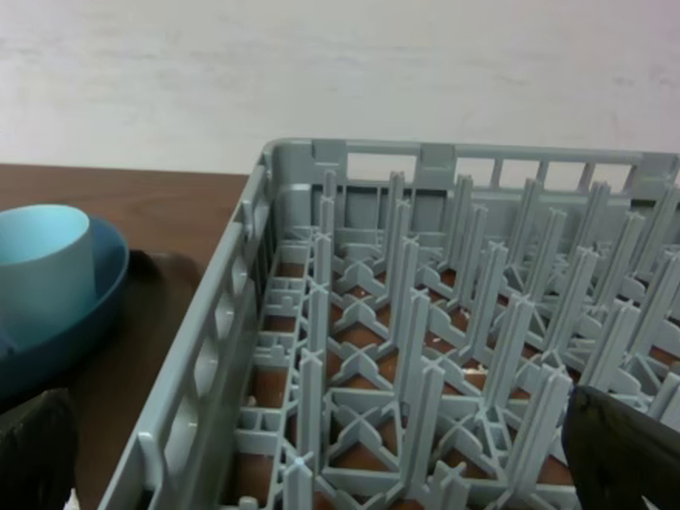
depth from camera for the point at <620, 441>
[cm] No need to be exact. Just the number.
8
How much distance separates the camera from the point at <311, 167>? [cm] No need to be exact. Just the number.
44
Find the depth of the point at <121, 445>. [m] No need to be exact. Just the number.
0.28
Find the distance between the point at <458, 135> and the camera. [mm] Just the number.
573
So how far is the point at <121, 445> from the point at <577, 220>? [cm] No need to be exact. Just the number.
41
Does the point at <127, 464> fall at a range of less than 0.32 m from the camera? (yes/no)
yes
